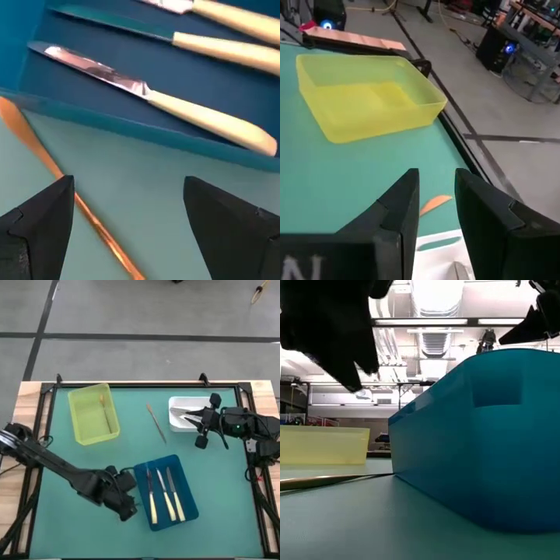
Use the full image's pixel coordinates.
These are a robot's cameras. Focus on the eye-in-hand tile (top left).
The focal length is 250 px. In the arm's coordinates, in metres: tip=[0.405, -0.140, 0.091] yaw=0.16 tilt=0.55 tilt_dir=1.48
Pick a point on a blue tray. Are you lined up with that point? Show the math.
Blue tray: pixel (128, 124)
Spot straight below the gripper: (104, 187)
Gap right in the image ~ 0.006 m
Gap up in the image ~ 0.036 m
Image right, in the arm's axes = (cos(yaw), sin(yaw)) = (cos(0.16), sin(0.16)) = (0.987, 0.159)
Image up, in the arm's axes = (-sin(yaw), cos(yaw)) = (-0.159, 0.987)
Move = gap right * image right + gap up * image up = 0.006 * (0.987, 0.159) + 0.036 * (-0.159, 0.987) = (0.000, 0.036) m
Target = tip + move = (0.405, -0.140) + (0.000, 0.036) = (0.405, -0.104) m
Length of the move = sqrt(0.000**2 + 0.036**2) = 0.036 m
Lined up (within 0.02 m)? 0.036 >= 0.02, so no
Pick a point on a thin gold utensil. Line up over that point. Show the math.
Thin gold utensil: pixel (43, 154)
Spot straight below the gripper: (104, 187)
Gap right in the image ~ -0.047 m
Gap up in the image ~ 0.026 m
Image right, in the arm's axes = (cos(yaw), sin(yaw)) = (cos(0.16), sin(0.16)) = (0.987, 0.159)
Image up, in the arm's axes = (-sin(yaw), cos(yaw)) = (-0.159, 0.987)
Move = gap right * image right + gap up * image up = -0.047 * (0.987, 0.159) + 0.026 * (-0.159, 0.987) = (-0.051, 0.018) m
Target = tip + move = (0.405, -0.140) + (-0.051, 0.018) = (0.354, -0.122) m
Length of the move = sqrt((-0.051)**2 + 0.018**2) = 0.054 m
Lined up before the move (within 0.02 m)? 0.054 >= 0.02, so no
